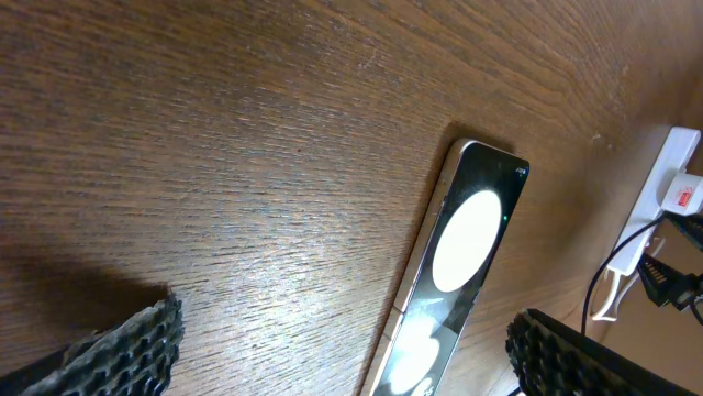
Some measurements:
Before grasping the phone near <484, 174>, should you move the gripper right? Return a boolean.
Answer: True
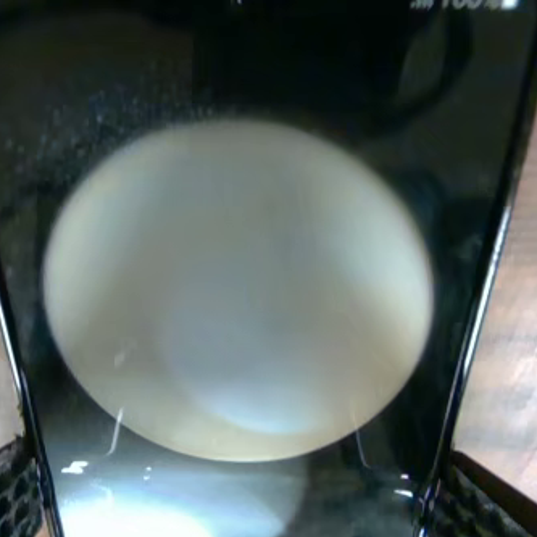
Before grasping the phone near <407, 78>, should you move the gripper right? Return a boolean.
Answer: True
